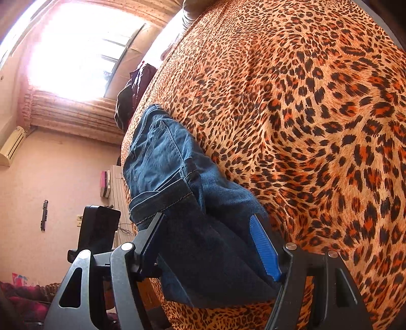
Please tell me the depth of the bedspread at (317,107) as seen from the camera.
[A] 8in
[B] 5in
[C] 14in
B

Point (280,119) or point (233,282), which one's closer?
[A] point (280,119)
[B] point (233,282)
B

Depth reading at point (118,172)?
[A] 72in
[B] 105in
A

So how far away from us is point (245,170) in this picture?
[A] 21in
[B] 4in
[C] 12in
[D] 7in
D

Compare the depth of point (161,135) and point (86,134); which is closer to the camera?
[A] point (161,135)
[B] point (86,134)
A

